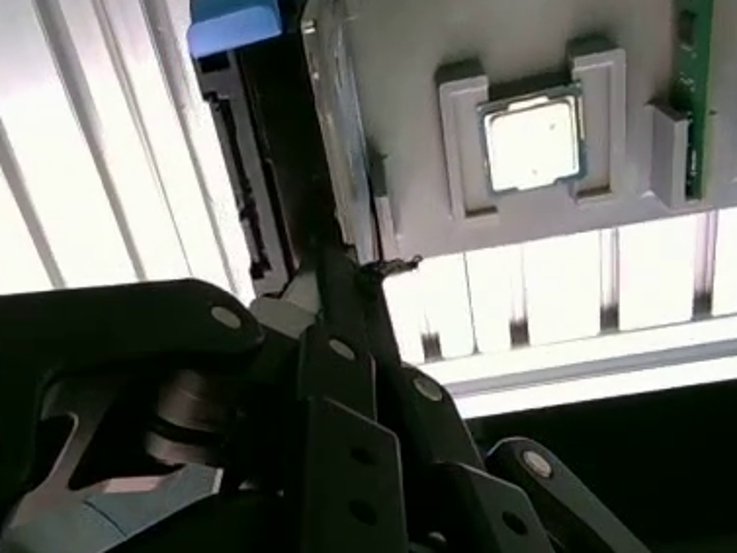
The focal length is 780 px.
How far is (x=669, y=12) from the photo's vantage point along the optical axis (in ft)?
0.956

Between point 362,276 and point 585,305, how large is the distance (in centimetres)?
22.3

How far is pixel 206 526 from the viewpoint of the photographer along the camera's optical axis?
7.8 centimetres

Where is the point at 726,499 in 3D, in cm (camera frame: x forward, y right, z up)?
(108.0, 48.3, -30.4)

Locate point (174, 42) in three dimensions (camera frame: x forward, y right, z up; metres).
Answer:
(0.294, -0.073, 0.088)

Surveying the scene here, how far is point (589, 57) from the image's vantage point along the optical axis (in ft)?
0.943

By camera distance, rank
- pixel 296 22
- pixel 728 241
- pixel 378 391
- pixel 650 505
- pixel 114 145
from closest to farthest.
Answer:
pixel 378 391 < pixel 296 22 < pixel 114 145 < pixel 728 241 < pixel 650 505

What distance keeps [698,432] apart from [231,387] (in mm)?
1233

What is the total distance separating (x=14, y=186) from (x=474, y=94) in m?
0.190

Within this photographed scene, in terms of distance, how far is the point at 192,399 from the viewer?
0.104 metres

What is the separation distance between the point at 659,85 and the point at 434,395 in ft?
0.721

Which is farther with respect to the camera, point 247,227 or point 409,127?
point 409,127

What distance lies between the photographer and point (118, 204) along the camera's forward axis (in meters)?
0.323

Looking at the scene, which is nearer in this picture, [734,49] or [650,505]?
[734,49]

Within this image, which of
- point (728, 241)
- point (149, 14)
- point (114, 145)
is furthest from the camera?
point (728, 241)

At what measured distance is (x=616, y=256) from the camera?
0.344m

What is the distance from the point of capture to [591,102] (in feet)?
0.971

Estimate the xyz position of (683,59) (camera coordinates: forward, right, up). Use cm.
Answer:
(28.9, 10.8, 7.4)

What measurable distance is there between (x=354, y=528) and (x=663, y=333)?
313mm

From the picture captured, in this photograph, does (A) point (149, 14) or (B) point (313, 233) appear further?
(A) point (149, 14)

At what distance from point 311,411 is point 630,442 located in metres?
1.220

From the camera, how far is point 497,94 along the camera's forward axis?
0.300m

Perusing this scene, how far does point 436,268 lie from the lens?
0.343m
